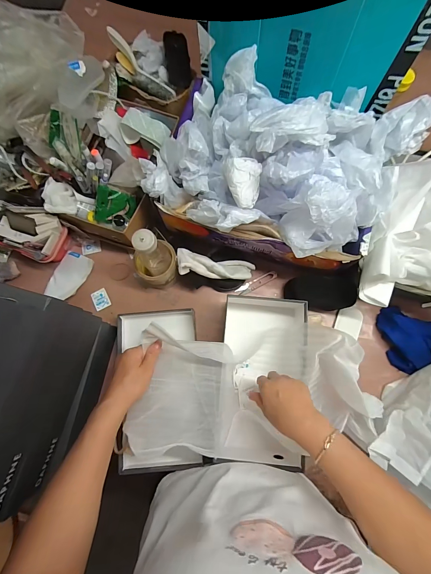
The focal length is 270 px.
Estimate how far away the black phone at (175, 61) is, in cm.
58.4
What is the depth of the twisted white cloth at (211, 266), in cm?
56.4
